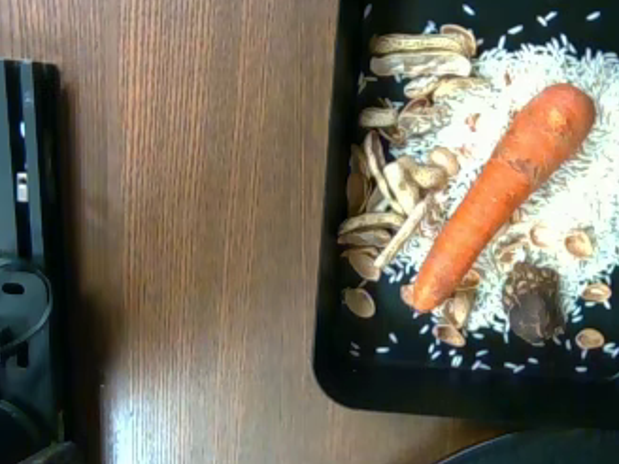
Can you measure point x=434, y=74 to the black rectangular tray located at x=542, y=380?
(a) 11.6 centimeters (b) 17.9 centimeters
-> (b) 17.9 centimeters
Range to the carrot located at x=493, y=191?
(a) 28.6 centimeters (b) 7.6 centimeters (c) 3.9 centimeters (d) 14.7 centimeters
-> (a) 28.6 centimeters
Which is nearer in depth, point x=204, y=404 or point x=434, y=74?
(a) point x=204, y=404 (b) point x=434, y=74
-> (b) point x=434, y=74
